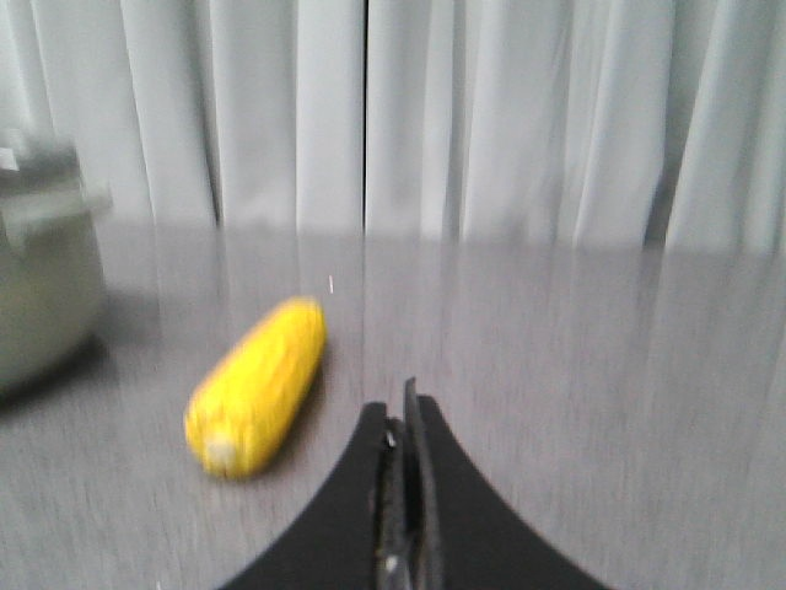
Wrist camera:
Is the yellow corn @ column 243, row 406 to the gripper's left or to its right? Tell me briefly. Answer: Hmm, left.
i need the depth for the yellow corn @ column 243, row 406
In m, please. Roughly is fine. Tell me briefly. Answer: 0.32 m from the camera.
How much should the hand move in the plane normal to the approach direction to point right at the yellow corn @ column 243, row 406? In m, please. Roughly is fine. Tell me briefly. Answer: Shift 0.08 m to the left and 0.10 m down.
